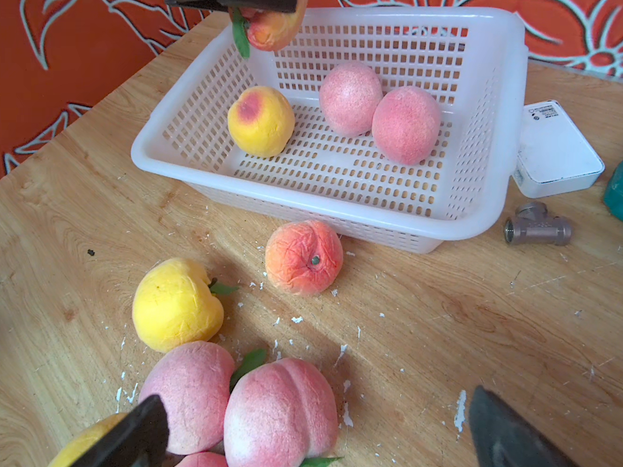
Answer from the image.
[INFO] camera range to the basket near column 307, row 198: 24.6 cm
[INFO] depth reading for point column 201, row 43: 63.7 cm
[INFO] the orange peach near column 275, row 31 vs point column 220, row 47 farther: Point column 220, row 47
